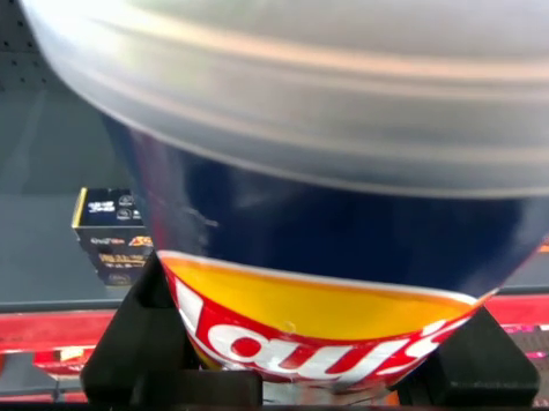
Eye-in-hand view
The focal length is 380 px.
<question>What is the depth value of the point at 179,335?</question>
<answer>7.9 cm</answer>
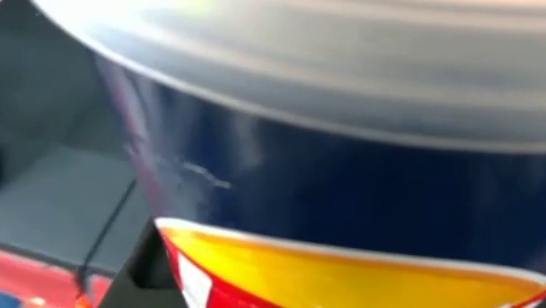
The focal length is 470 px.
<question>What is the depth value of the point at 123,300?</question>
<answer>8.4 cm</answer>
